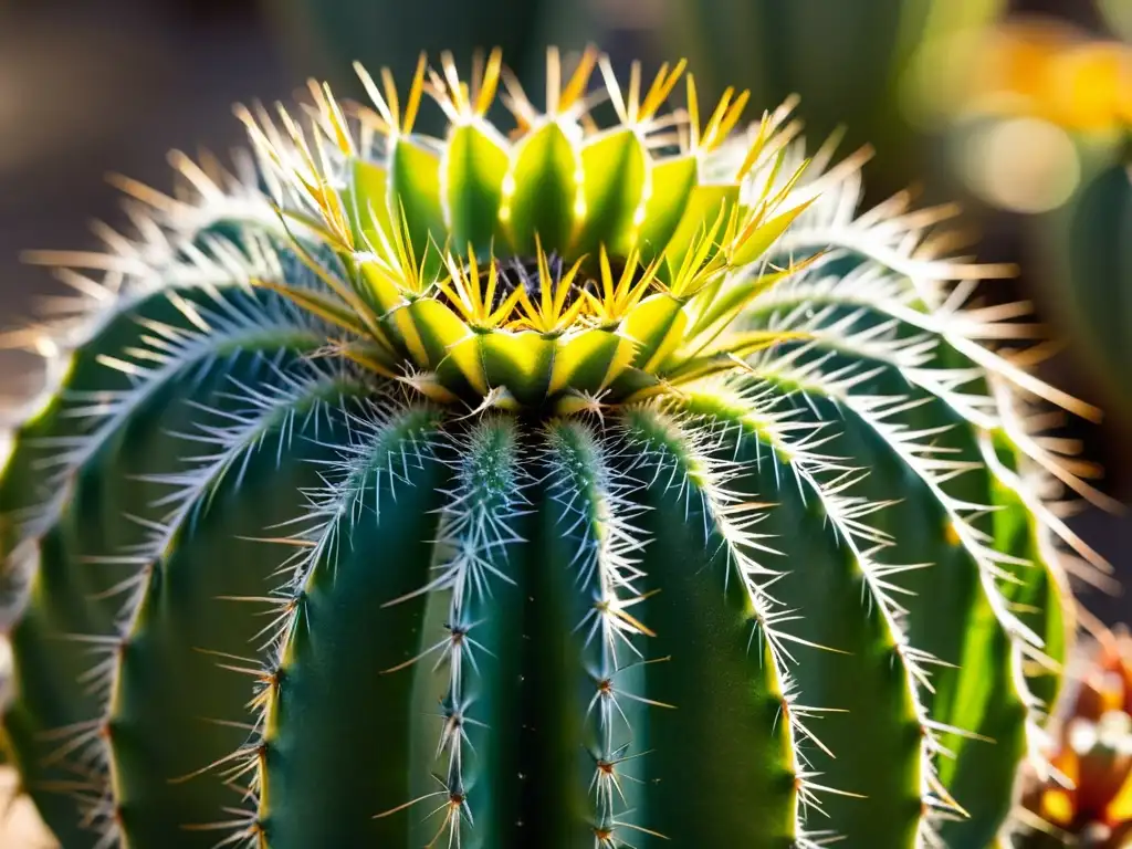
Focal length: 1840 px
| depth to the cactus crown at (x=538, y=231) | 0.330 m. |
| object width the cactus crown at (x=538, y=231) | 0.085 m. |
